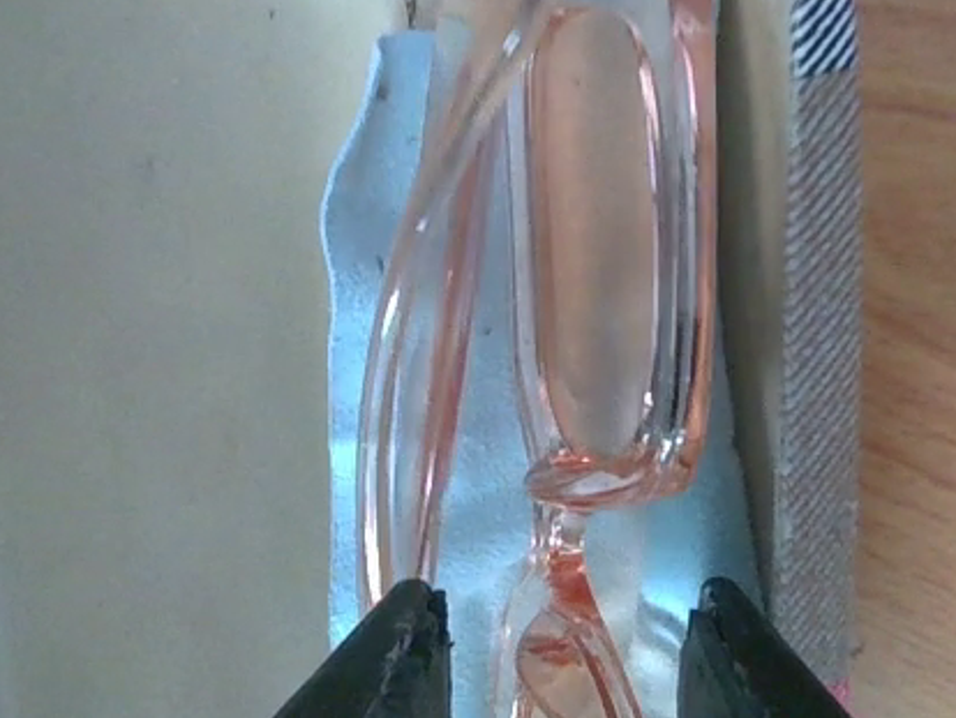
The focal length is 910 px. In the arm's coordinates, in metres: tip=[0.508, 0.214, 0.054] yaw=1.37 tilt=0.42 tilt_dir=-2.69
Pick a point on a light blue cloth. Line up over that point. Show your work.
Light blue cloth: pixel (659, 550)
Spot straight below the gripper: (579, 581)
Error right in the picture ≈ 0.010 m
Error up in the picture ≈ 0.006 m
Picture right, in the arm's axes = (cos(yaw), sin(yaw)) = (cos(1.37), sin(1.37)) = (0.199, 0.980)
Picture up, in the arm's axes = (-sin(yaw), cos(yaw)) = (-0.980, 0.199)
Move = error right × picture right + error up × picture up = 0.010 × (0.199, 0.980) + 0.006 × (-0.980, 0.199) = (-0.004, 0.011) m
Target = tip + move = (0.508, 0.214) + (-0.004, 0.011) = (0.504, 0.225) m
Length of the move = √((-0.004)² + 0.011²) = 0.012 m
Lined up before moving (within 0.02 m)? 0.012 < 0.02, so yes
